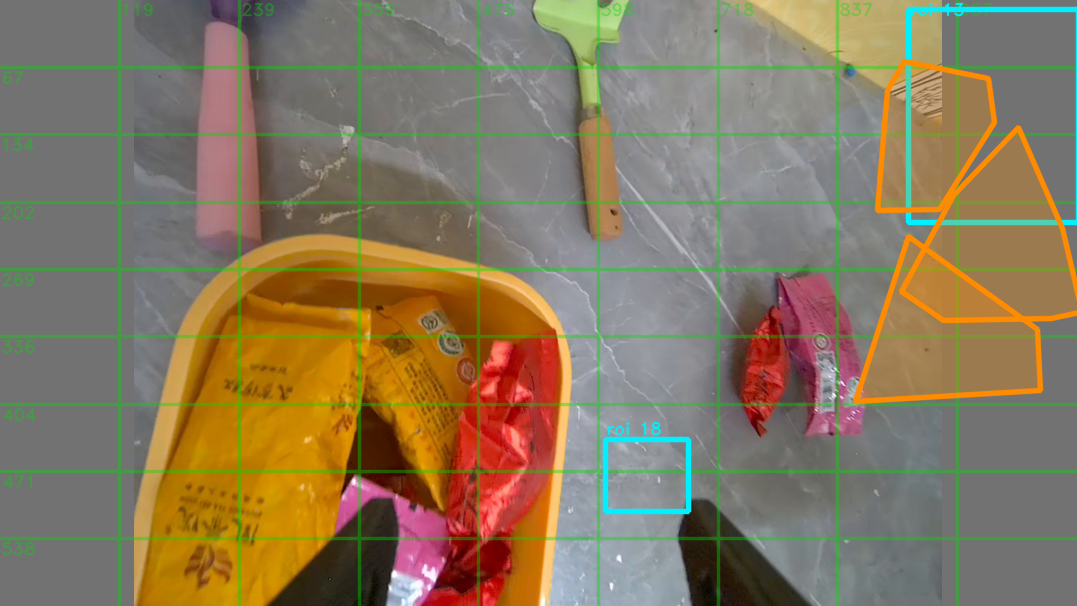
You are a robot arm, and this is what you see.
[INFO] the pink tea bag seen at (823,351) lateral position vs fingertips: Right by 10 inches.
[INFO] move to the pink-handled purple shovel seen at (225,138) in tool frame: Left by 6 inches, up by 3 inches and forward by 5 inches.
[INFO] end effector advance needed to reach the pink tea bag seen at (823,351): 9 inches.
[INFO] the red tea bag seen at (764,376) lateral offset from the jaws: Right by 7 inches.
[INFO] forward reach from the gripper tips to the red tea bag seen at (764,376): 8 inches.
